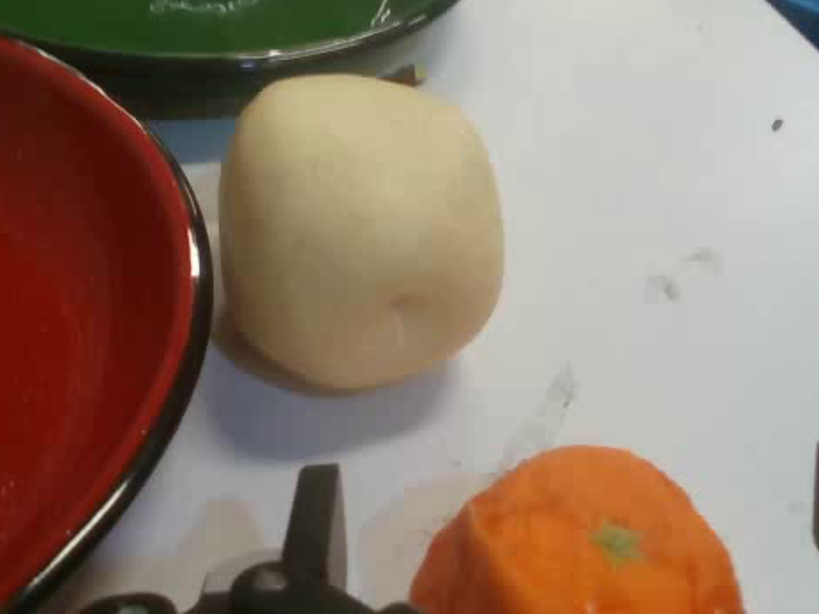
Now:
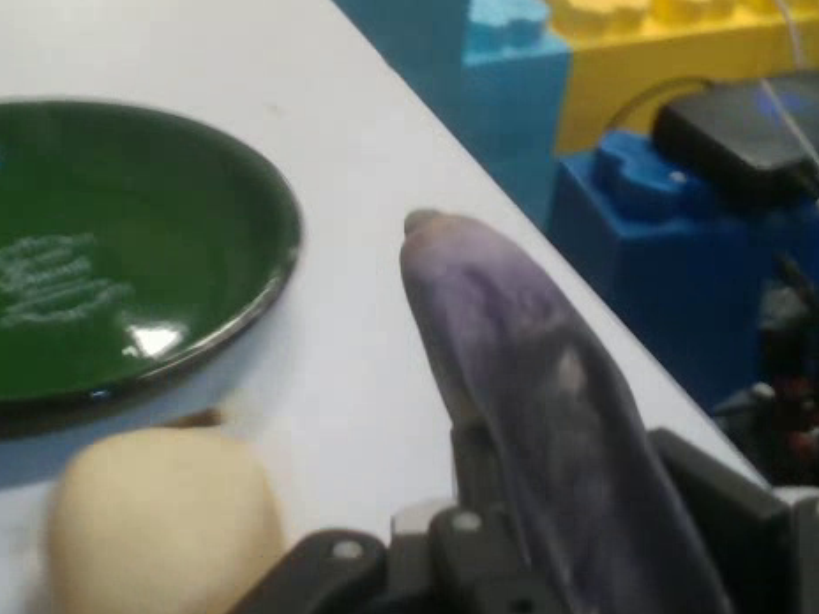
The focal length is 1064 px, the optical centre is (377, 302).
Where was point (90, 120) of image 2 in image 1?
out of view
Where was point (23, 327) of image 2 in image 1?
[174, 15]
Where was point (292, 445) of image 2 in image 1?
hidden
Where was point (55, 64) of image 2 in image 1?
out of view
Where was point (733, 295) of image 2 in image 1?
out of view
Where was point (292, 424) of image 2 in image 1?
hidden
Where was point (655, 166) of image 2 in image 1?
out of view
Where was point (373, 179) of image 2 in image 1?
out of view
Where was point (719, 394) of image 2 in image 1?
out of view
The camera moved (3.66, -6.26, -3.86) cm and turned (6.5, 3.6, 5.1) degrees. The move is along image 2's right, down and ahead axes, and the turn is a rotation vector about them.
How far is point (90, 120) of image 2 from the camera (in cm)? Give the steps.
Match in image 1: out of view, so can't triangulate
Depth: about 52.3 cm
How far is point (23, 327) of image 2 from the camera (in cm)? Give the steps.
Match in image 1: (174, 15)
Lens distortion: small
With the camera's turn undone = (174, 15) rotated by (-6.5, -3.6, -5.1) degrees = (90, 160)
Shift in y = 160 - 327 = -167 px
Pixels from centre = 160 - 302 = -142 px
Depth = (focal length * move down - pixels from centre * move ahead) / shift = (1064 * (-6.26) - (-142) * (-3.86)) / (-167) = (-6660.64 - 548.12) / (-167) = -7208.76 / (-167) = 43.2 cm
